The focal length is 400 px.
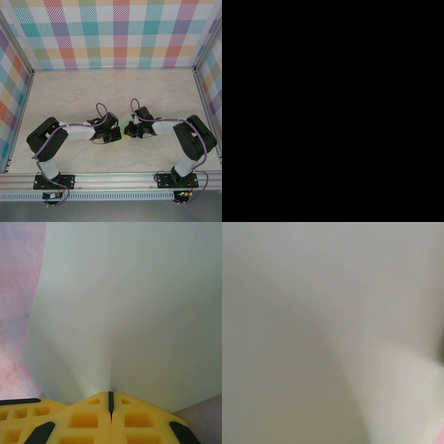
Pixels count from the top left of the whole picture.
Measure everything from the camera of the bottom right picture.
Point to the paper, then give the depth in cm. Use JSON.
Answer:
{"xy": [258, 282], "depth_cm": 7.0}

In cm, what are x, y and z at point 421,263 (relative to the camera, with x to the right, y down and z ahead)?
(2.0, -1.5, 8.6)

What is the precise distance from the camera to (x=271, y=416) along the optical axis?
0.08 metres

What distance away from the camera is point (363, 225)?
0.08m

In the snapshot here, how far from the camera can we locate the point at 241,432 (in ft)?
0.26

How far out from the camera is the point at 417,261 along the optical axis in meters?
0.09

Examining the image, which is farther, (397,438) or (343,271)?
(397,438)

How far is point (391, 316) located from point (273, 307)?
0.03 metres

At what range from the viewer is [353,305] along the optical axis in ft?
0.27

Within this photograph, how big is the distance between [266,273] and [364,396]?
0.04m

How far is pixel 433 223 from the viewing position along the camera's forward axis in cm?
8.4

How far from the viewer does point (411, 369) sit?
94mm

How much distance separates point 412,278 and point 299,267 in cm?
2.7

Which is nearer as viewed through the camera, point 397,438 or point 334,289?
point 334,289

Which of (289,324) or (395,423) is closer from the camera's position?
(289,324)

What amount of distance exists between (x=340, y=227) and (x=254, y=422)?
0.04 metres

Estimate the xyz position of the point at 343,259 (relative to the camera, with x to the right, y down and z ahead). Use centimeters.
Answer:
(0.2, -1.4, 7.7)

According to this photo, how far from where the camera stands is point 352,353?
0.08 m
